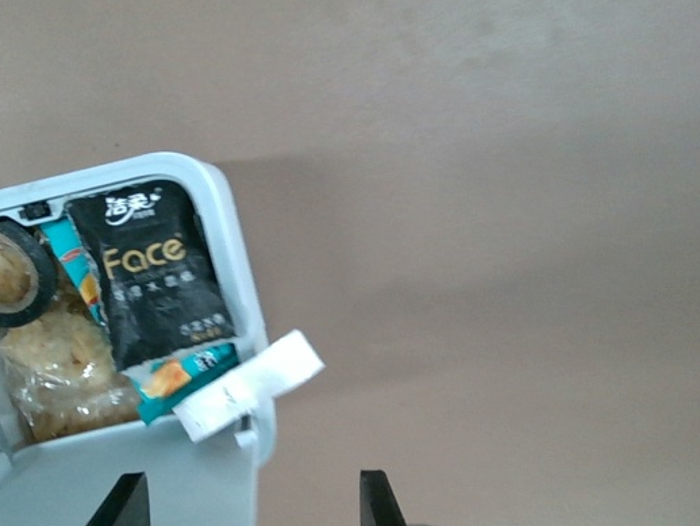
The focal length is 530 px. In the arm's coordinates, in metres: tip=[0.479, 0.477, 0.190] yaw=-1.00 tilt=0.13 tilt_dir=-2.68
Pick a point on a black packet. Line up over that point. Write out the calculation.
Black packet: at (139, 231)
Spot straight below the gripper: (264, 403)
Gap right in the image ≈ -0.045 m
Gap up in the image ≈ 0.076 m
Image right, in the arm's axes = (cos(yaw), sin(yaw)) = (cos(-1.00), sin(-1.00)) = (0.540, -0.841)
Image up, in the arm's axes = (-sin(yaw), cos(yaw)) = (0.841, 0.540)
Move = gap right × image right + gap up × image up = -0.045 × (0.540, -0.841) + 0.076 × (0.841, 0.540) = (0.040, 0.079) m
Goal = tip + move = (0.479, 0.477) + (0.040, 0.079) = (0.519, 0.556) m
Distance to move = √(0.040² + 0.079²) = 0.089 m
Lined up to begin with (within 0.02 m)? 0.089 ≥ 0.02, so no
